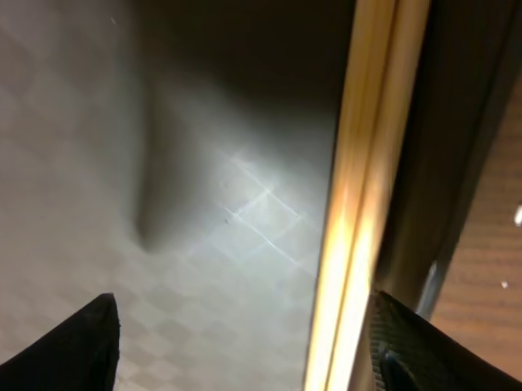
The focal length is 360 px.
**Question:** Forward distance along the tool axis, fingertips to the chopsticks at <365, 194> in m? Answer in a sentence. Not visible? Then just say "missing".
**Answer:** It's 0.01m.

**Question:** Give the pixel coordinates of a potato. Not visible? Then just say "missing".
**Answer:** missing

